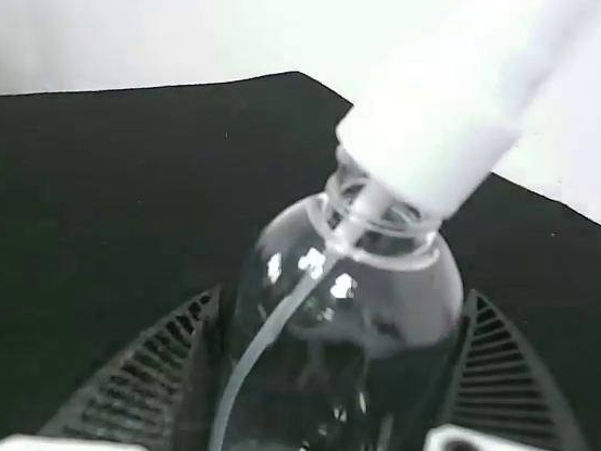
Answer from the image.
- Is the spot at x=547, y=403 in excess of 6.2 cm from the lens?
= yes
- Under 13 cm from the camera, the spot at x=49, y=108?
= no
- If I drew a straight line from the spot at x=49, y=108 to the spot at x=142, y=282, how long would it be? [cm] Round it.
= 17
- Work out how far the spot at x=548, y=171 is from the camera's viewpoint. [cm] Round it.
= 37
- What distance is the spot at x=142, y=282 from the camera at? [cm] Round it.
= 19
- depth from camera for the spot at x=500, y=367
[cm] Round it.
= 10
